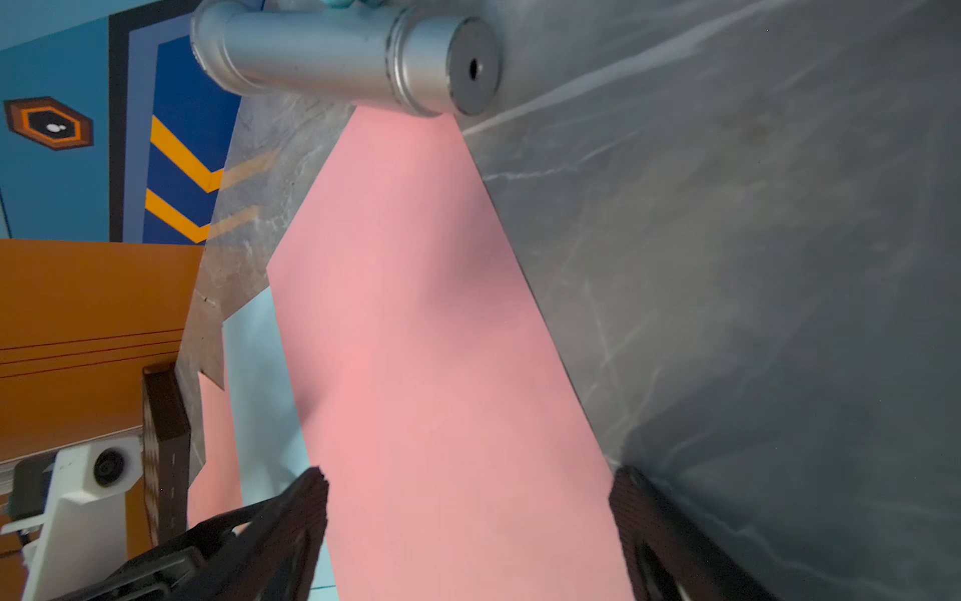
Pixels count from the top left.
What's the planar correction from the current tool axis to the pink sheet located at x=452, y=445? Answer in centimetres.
left 0.9 cm and down 3.2 cm

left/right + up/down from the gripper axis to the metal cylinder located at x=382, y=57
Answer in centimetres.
left 3.1 cm and up 10.4 cm

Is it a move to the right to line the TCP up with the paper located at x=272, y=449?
no

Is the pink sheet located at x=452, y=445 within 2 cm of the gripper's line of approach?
no

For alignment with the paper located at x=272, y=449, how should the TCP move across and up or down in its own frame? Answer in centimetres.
left 17.3 cm and down 15.5 cm

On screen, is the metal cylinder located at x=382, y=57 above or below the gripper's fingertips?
above

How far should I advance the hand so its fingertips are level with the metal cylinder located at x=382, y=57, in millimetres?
72 mm

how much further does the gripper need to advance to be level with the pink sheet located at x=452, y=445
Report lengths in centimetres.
4.0 cm

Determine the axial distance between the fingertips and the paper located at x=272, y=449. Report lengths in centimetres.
14.0 cm

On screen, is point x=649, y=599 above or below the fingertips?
below

